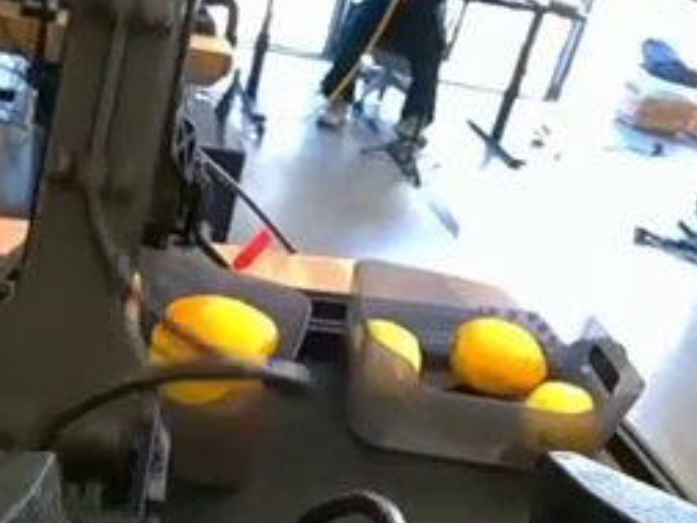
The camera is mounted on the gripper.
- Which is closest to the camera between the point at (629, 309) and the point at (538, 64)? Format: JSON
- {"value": "point at (629, 309)"}
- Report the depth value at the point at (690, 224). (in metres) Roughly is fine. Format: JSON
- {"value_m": 4.1}
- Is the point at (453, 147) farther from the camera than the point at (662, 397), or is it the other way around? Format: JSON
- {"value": "point at (453, 147)"}
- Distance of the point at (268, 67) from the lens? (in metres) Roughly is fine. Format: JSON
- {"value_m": 4.5}
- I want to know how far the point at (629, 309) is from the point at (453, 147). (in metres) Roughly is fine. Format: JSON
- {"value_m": 1.6}
